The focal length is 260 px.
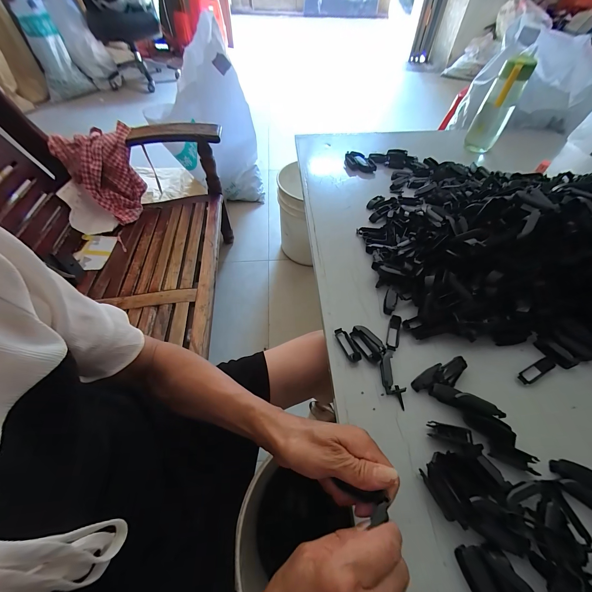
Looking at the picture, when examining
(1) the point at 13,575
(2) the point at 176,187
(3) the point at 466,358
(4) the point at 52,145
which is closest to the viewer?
(1) the point at 13,575

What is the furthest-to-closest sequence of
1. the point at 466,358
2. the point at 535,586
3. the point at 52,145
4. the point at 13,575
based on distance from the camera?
the point at 52,145 > the point at 466,358 > the point at 535,586 > the point at 13,575

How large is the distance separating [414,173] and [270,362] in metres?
0.562

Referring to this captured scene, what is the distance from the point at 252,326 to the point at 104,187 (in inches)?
28.22

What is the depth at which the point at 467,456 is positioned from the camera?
29.2cm

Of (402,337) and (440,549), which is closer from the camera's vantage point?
(440,549)

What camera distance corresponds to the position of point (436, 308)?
0.385 meters

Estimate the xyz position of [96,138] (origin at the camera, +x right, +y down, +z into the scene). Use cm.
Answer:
(-67.0, -52.9, 89.0)

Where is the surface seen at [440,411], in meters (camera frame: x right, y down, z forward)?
(0.182, 0.145, 0.334)

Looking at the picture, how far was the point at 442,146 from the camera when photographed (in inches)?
37.22

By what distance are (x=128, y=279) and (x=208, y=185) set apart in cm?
46.7

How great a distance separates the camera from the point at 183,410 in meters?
0.308

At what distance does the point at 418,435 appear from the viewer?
1.044 ft

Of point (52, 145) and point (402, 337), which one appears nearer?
point (402, 337)

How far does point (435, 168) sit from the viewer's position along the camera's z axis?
656 millimetres

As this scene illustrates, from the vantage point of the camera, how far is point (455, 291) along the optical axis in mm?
379

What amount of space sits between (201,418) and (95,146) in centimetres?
102.1

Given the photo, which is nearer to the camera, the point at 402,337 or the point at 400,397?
the point at 400,397

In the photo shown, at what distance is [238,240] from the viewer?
133.0 centimetres

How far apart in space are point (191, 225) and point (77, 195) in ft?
1.324

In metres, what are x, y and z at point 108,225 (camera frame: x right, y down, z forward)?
(-0.683, -0.256, 0.964)

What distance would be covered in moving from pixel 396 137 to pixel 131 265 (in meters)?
0.977

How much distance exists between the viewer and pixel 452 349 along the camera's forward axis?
1.246ft
